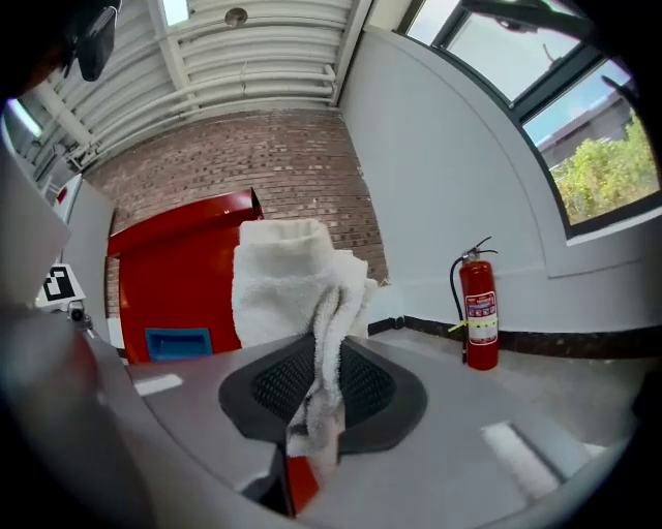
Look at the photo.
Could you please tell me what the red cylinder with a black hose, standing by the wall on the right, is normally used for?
Putting out fires

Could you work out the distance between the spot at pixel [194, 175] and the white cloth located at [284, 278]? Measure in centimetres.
173.4

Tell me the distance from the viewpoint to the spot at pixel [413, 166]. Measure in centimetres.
84.0

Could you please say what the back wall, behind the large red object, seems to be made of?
It seems to be made of bricks.

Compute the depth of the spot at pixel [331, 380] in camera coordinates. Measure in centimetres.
9.2

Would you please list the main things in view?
White cloth, fire extinguisher, windows, red object, blue object, walls, ceiling pipes

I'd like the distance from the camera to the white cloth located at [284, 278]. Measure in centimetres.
10.1

